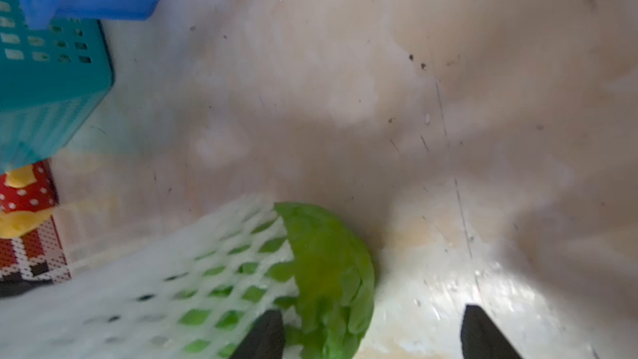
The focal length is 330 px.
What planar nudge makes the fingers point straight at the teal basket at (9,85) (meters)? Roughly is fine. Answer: left 0.24; up 0.02
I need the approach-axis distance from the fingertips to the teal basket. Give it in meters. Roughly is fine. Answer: 0.15
